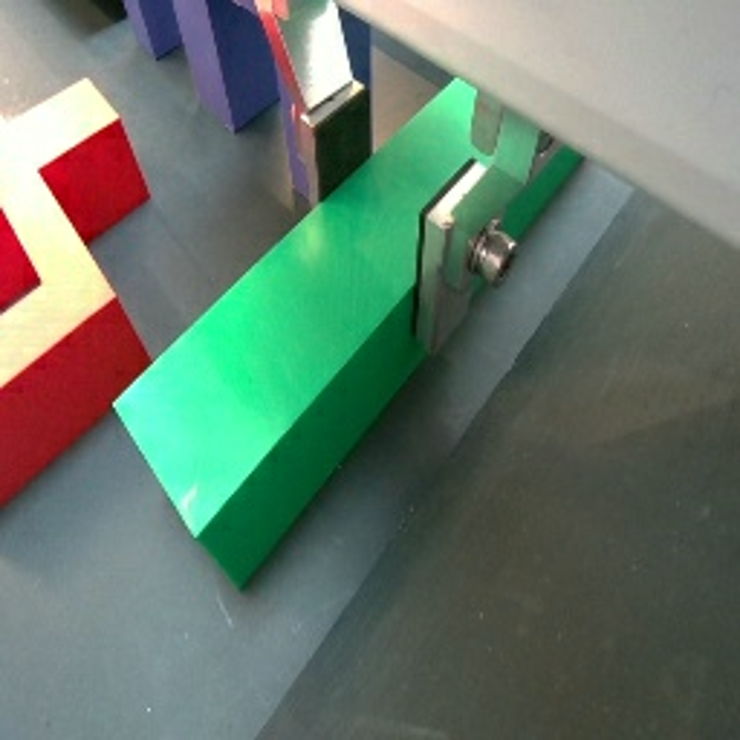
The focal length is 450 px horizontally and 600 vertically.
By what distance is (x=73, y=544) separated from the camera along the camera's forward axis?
0.444 ft

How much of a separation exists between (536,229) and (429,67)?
0.097 metres

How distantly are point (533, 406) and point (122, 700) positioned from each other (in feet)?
0.406

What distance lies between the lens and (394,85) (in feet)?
0.742

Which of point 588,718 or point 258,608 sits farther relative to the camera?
point 258,608

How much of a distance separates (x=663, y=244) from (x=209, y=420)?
0.137 m

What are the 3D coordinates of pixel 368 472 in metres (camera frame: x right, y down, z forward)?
(0.002, 0.024, 0.141)

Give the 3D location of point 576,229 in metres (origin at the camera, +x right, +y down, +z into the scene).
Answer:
(0.087, -0.042, 0.181)

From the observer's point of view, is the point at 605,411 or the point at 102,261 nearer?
the point at 605,411

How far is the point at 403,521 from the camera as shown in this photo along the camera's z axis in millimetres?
134

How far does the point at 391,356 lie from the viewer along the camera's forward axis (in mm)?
142

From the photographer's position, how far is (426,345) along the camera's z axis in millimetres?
143

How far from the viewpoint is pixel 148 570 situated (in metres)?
0.131

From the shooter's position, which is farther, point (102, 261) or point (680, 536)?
point (102, 261)

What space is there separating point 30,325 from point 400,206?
0.380 ft

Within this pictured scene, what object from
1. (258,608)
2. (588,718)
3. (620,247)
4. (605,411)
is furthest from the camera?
(620,247)

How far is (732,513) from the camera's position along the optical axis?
0.070 m

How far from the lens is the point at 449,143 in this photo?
0.158 meters

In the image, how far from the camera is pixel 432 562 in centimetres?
10.6

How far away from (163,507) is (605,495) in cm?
12.2

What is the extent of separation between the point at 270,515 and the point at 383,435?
4.1 cm

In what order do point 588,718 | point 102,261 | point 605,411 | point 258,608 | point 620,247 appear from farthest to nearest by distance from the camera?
point 102,261 > point 620,247 > point 258,608 > point 605,411 > point 588,718

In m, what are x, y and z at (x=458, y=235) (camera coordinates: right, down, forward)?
(0.024, -0.026, 0.114)
